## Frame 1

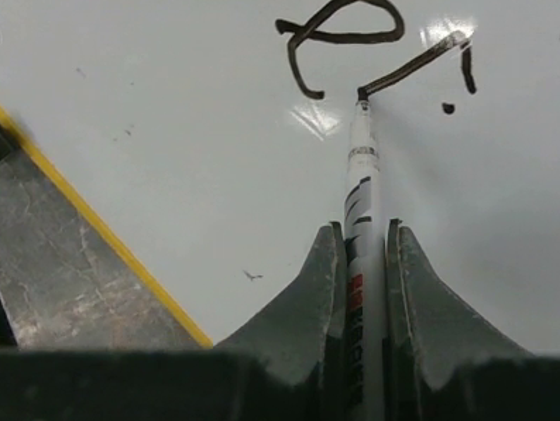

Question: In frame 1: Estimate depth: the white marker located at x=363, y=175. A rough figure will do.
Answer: 15 cm.

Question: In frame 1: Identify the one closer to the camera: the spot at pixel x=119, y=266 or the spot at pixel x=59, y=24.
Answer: The spot at pixel x=59, y=24.

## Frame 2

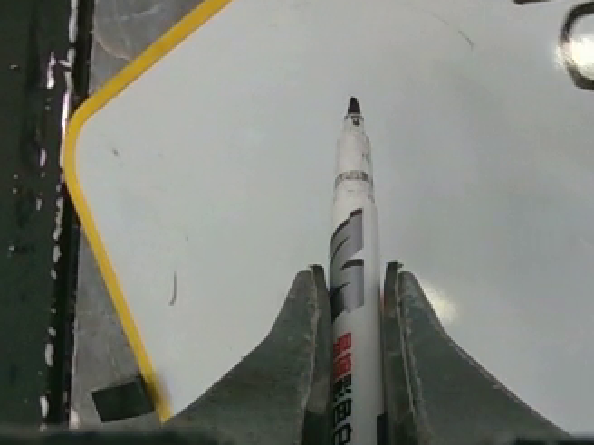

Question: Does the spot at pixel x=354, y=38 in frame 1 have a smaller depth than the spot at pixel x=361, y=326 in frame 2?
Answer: No.

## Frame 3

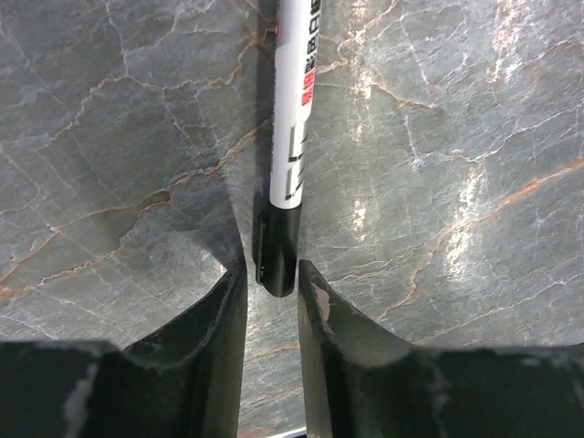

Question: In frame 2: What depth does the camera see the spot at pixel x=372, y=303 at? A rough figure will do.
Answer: 12 cm.

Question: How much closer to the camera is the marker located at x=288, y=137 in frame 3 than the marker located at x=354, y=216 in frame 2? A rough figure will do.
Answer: 5 cm.

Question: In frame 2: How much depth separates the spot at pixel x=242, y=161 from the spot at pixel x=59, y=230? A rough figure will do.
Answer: 7 cm.

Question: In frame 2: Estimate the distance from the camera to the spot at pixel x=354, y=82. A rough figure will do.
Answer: 24 cm.

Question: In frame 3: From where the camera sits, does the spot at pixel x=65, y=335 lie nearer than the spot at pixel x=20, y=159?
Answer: No.

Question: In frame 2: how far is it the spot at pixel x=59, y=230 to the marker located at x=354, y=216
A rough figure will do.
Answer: 22 cm.

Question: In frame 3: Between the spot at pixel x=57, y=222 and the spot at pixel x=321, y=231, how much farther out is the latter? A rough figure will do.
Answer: 3 cm.

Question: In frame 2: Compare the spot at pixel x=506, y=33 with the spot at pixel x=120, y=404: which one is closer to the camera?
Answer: The spot at pixel x=506, y=33.

